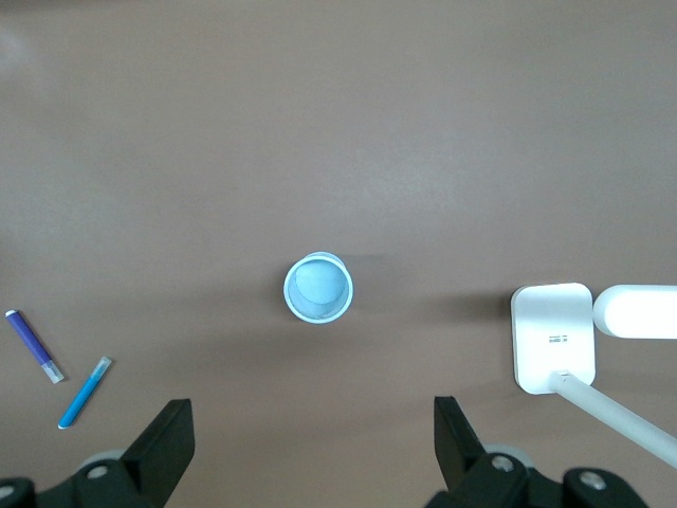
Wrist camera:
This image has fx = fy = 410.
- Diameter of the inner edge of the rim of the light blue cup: 83 mm
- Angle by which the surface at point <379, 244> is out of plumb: 90°
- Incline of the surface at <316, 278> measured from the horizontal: 2°
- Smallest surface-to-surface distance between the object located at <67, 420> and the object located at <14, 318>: 34 mm
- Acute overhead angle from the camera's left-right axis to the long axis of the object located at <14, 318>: 58°
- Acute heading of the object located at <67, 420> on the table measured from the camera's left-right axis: 56°
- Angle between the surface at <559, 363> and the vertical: 88°
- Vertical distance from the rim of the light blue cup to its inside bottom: 89 mm
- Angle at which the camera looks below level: 85°
